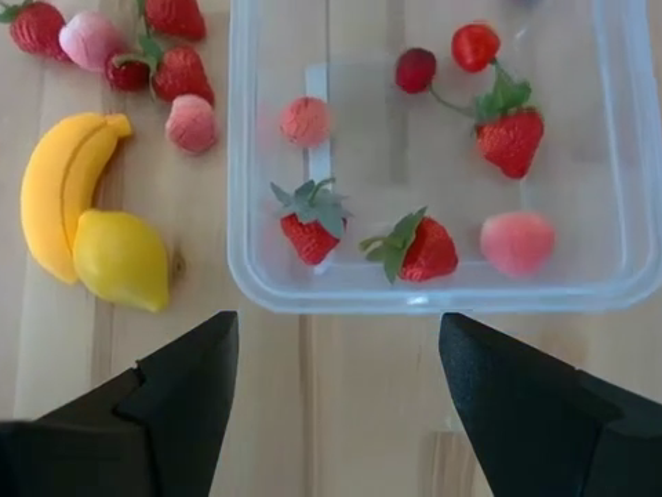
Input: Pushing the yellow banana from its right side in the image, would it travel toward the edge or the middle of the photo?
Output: the edge
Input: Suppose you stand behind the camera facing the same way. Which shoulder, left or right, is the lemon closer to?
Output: left
